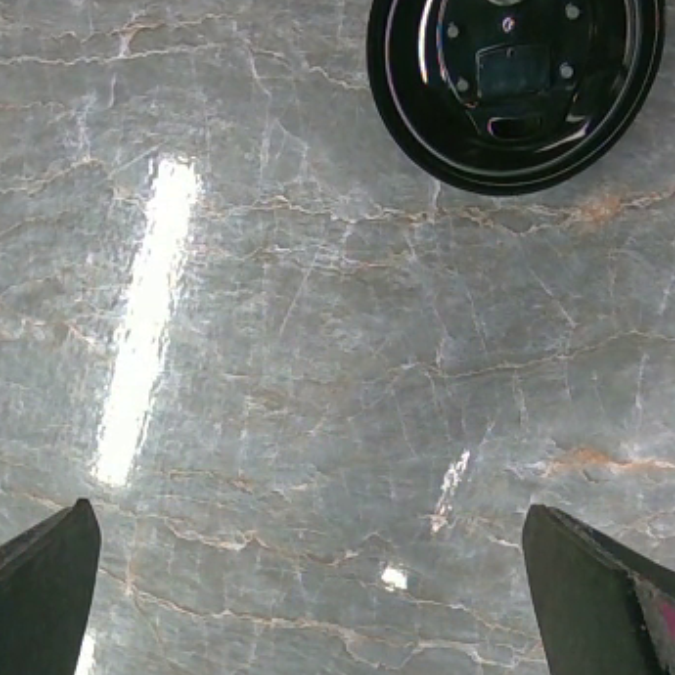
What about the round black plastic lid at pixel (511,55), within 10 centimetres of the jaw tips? no
